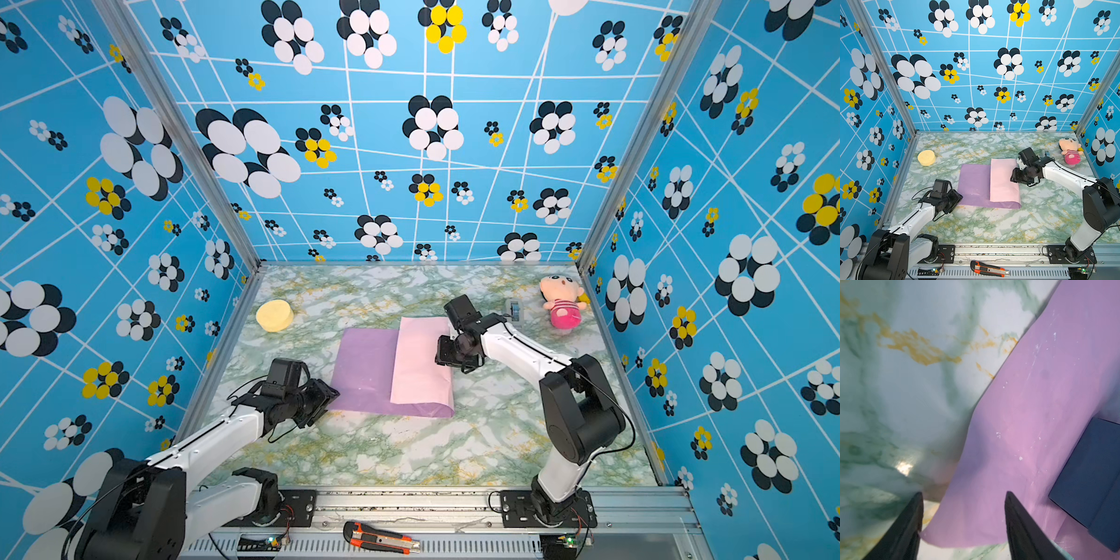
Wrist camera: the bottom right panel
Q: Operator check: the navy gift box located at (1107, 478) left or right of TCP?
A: Right.
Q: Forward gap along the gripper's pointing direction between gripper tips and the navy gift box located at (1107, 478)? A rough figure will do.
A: 3 inches.
